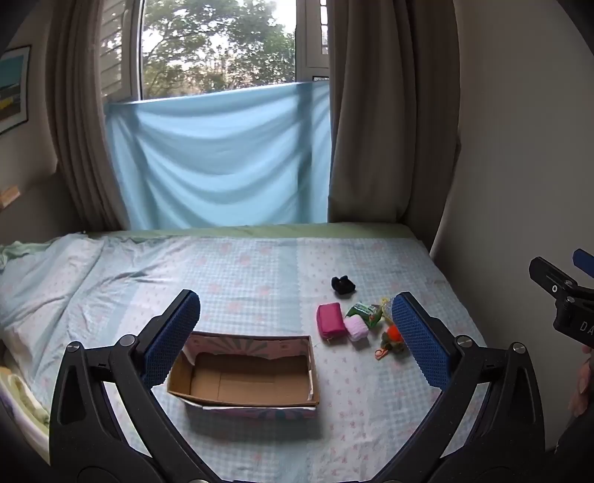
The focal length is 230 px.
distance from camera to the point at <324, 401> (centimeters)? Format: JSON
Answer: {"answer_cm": 41.4}
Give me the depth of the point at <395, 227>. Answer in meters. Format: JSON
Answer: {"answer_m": 1.018}
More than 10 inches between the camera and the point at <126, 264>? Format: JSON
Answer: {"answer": true}
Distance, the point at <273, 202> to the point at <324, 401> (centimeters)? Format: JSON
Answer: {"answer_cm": 98.9}
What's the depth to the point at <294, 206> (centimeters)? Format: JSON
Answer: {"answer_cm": 124.4}
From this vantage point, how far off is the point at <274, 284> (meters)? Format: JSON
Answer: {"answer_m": 0.737}
